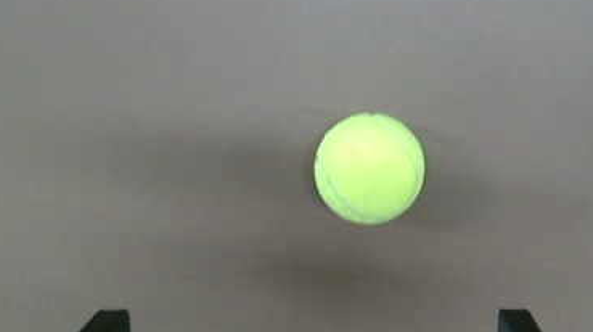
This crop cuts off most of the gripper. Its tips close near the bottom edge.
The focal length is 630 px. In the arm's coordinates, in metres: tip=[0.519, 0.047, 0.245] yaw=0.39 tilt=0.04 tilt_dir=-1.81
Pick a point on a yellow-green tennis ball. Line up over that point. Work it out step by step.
Yellow-green tennis ball: at (370, 162)
Going straight down, the gripper lands at: (346, 153)
Error right in the image: about 0.013 m
Error up in the image: about -0.004 m
Image right, in the arm's axes = (cos(yaw), sin(yaw)) = (cos(0.39), sin(0.39)) = (0.925, 0.380)
Image up, in the arm's axes = (-sin(yaw), cos(yaw)) = (-0.380, 0.925)
Move = error right * image right + error up * image up = 0.013 * (0.925, 0.380) + (-0.004) * (-0.380, 0.925) = (0.014, 0.001) m
New position = tip + move = (0.519, 0.047) + (0.014, 0.001) = (0.533, 0.048) m
Length of the move = sqrt(0.014^2 + 0.001^2) = 0.014 m
Already lined up (within 0.02 m)? 0.014 < 0.02, so yes
